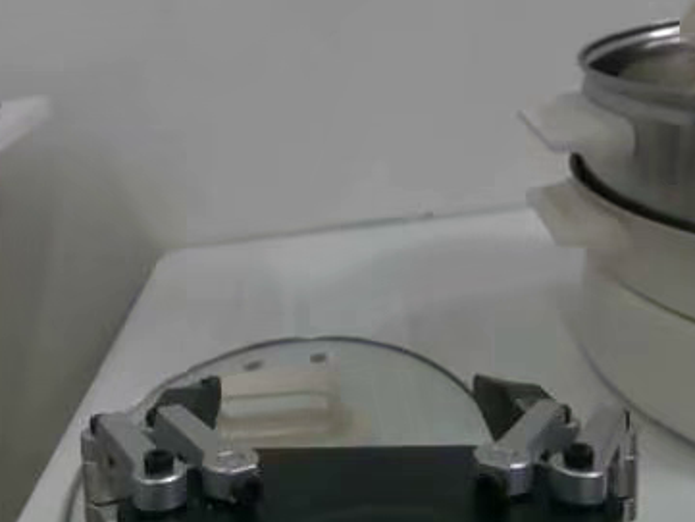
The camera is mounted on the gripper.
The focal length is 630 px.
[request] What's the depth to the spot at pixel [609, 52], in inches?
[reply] About 18 in.
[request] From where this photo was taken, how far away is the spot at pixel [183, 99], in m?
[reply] About 0.68 m.
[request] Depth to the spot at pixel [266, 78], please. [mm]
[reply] About 671 mm.
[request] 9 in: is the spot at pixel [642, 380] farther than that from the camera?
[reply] Yep.
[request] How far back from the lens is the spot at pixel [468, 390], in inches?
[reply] About 18 in.
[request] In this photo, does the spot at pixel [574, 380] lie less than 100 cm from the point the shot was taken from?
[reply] Yep.
